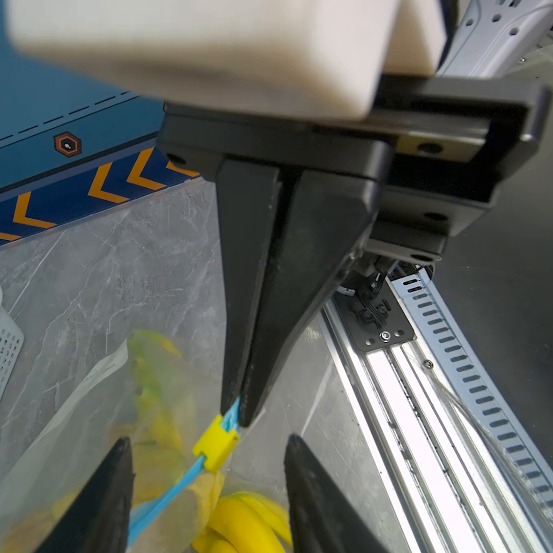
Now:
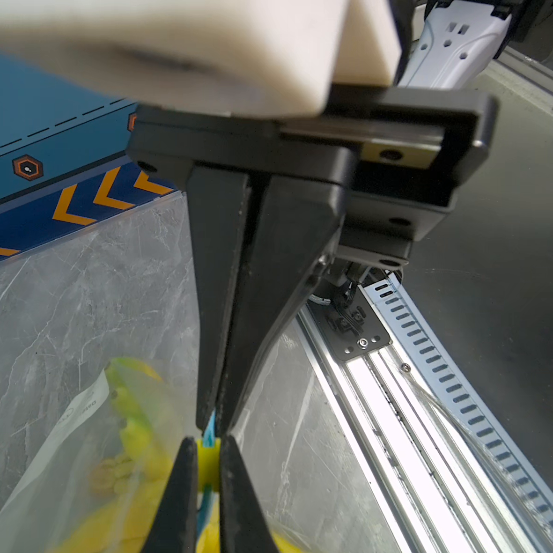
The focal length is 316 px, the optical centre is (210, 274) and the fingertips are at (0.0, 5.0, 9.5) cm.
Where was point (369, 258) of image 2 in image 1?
[399, 252]
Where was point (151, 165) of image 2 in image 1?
[180, 158]
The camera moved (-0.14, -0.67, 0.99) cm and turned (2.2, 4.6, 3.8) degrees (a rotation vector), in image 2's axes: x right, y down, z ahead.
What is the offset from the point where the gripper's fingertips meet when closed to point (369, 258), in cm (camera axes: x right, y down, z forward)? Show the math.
Same point in image 1: (399, 252)
Lens distortion: small
With the camera's turn undone = (399, 252) rotated by (-2.2, -4.6, -3.8) degrees = (364, 254)
Parallax in x = 364 − 369 = -5 px, too small to triangulate
Estimated depth ≈ 12.7 cm
Right of the camera = (x − centre x) × depth ÷ focal length = (369 − 210) × 12.7 ÷ 316 = 6.4 cm
Down from the camera = (y − centre y) × depth ÷ focal length = (258 − 274) × 12.7 ÷ 316 = -0.6 cm
From the fingertips = (right, down, depth) − fingertips = (6.4, -0.6, 12.7) − (0.0, 5.0, 9.5) = (6.4, -5.6, 3.2) cm
Between the fingers? no
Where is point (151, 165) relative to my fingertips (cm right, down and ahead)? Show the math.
Same point in image 1: (180, 158)
Lens distortion: small
With the camera's turn undone = (180, 158) rotated by (-2.2, -4.6, -3.8) degrees = (147, 173)
Parallax in y = 173 − 165 = 8 px, too small to triangulate
Estimated depth ≈ 11.5 cm
Right of the camera ≈ -2.2 cm
Down from the camera ≈ -3.7 cm
From the fingertips = (right, down, depth) − fingertips = (-2.2, -3.7, 11.5) − (0.0, 5.0, 9.5) = (-2.2, -8.7, 2.0) cm
Between the fingers? no
